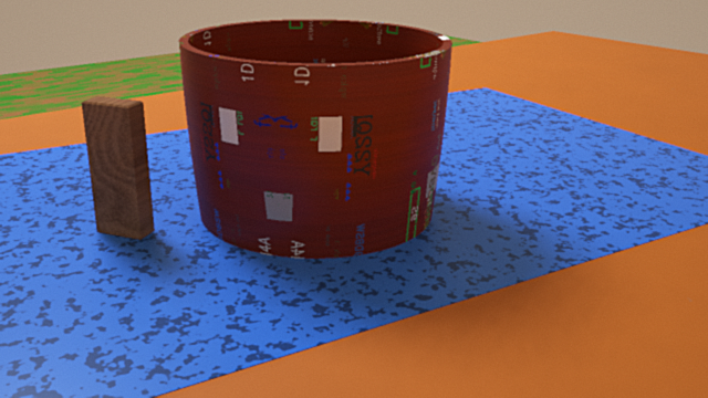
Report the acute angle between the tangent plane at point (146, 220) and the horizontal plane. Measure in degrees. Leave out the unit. 90
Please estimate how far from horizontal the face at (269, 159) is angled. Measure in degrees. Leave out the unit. 87
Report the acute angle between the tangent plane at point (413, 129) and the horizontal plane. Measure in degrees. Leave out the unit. 87
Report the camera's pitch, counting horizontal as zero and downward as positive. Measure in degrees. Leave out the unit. 21
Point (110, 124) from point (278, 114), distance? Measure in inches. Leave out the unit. 3
